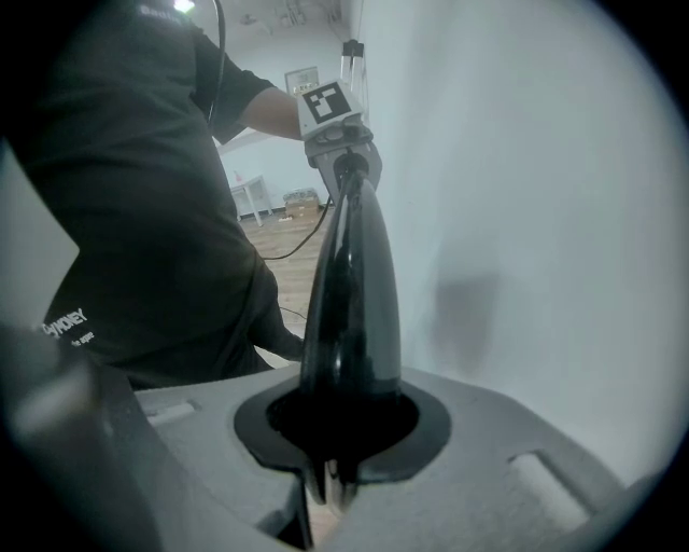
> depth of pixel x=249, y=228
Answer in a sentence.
Pixel x=249, y=228 sits 2.80 metres from the camera.
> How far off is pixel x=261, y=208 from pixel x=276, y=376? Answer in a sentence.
Pixel x=276, y=376 and pixel x=261, y=208 sit about 3.85 metres from each other.
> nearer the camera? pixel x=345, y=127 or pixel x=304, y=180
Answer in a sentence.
Of pixel x=345, y=127 and pixel x=304, y=180, nearest the camera position is pixel x=345, y=127.
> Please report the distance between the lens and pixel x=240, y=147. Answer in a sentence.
In camera coordinates, pixel x=240, y=147 has a depth of 2.44 metres.
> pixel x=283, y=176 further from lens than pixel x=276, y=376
yes
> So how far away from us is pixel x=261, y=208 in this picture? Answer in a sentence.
The estimated depth of pixel x=261, y=208 from the camera is 3.13 metres.
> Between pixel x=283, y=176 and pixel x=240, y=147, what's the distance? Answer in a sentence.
A string stretched from pixel x=283, y=176 to pixel x=240, y=147 would measure 1.16 metres.
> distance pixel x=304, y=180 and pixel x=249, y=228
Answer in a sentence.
The segment joining pixel x=304, y=180 and pixel x=249, y=228 has a length of 1.41 metres.
